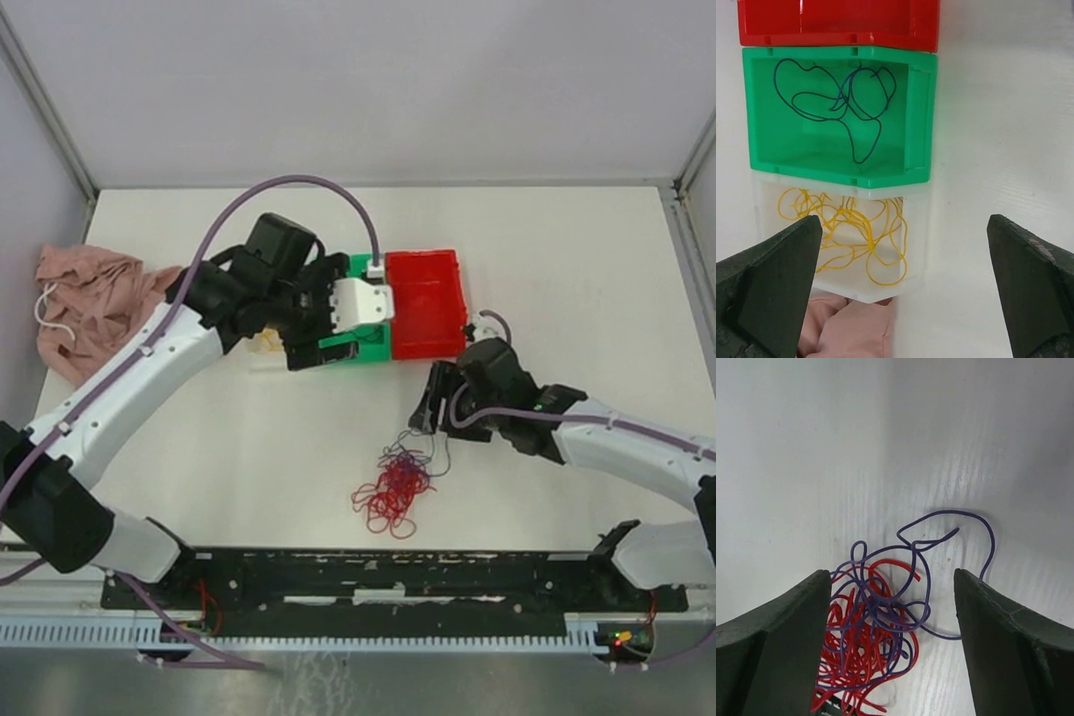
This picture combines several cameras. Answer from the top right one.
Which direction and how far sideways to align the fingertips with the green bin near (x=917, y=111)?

12 mm to the right, approximately.

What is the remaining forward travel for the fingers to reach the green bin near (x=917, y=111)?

156 mm from the fingertips.

